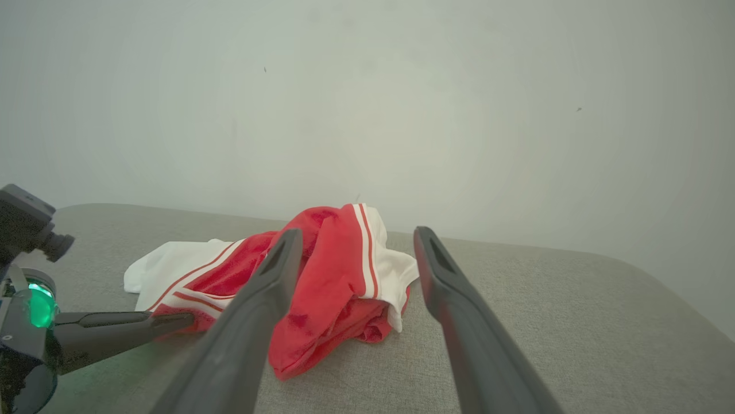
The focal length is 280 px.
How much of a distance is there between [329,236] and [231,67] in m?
0.519

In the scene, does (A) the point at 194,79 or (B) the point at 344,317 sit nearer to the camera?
(B) the point at 344,317

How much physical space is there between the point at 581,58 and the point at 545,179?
20.5cm

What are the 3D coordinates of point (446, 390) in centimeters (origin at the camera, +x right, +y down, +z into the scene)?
(6.2, 12.6, 21.5)

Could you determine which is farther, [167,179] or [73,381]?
[167,179]

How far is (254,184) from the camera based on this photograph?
644 millimetres

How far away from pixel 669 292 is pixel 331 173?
1.919 feet

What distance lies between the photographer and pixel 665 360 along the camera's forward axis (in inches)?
9.69

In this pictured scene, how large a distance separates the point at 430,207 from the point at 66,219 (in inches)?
26.38

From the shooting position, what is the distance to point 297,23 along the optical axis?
1.632 feet

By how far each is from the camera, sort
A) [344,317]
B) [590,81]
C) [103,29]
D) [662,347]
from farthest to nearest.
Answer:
[103,29] > [590,81] > [662,347] > [344,317]

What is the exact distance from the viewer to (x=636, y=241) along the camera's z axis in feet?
1.791

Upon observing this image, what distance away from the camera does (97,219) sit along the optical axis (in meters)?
0.468

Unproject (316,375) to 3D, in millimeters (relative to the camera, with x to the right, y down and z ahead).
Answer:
(-40, 117, 221)

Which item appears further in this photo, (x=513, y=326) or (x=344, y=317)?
(x=513, y=326)

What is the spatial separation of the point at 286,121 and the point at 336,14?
21.1 cm

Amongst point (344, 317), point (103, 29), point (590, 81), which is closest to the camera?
point (344, 317)

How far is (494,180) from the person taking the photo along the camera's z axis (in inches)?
21.66

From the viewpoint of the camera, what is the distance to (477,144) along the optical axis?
20.83 inches

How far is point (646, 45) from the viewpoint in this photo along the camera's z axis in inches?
16.53

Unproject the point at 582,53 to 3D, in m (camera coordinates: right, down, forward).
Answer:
(0.353, -0.286, 0.443)

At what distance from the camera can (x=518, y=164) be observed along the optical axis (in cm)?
53.0

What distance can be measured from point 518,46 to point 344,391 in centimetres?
56.0
